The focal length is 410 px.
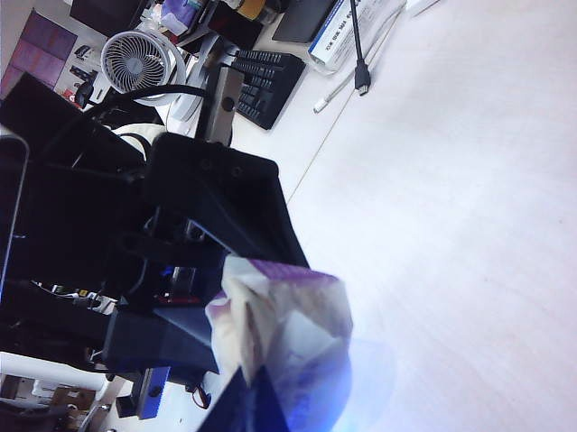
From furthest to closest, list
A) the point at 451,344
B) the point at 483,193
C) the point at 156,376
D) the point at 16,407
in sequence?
the point at 16,407 → the point at 483,193 → the point at 451,344 → the point at 156,376

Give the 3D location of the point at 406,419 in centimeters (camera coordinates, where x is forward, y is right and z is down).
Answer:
(29.9, 8.6, 14.8)

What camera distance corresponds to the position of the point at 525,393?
0.243 metres

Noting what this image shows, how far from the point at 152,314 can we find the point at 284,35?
0.768 m

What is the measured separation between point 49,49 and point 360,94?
14.451 feet

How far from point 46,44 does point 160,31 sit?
307.0 centimetres

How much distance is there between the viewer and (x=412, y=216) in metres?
0.374

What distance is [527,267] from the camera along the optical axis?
0.891 feet

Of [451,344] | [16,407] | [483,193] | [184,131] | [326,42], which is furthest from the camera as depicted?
[16,407]

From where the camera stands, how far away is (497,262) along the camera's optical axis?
0.951 feet

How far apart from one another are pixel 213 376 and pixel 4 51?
4.526 meters

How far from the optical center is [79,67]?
387.3 centimetres

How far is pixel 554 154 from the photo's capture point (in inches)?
11.30

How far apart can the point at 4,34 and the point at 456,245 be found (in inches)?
186.97

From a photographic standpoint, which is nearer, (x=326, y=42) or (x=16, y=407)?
(x=326, y=42)

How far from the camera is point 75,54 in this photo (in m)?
3.835

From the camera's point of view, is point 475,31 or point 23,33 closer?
point 475,31

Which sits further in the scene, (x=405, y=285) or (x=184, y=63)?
(x=184, y=63)

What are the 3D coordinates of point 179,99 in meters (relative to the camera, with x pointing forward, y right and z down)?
(1.376, -0.364, -0.388)

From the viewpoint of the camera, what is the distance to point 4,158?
0.444 feet

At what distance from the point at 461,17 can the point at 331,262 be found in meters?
0.292

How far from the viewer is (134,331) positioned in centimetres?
18.2

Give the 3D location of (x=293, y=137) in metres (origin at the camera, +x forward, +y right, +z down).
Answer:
(0.651, 0.007, -0.125)
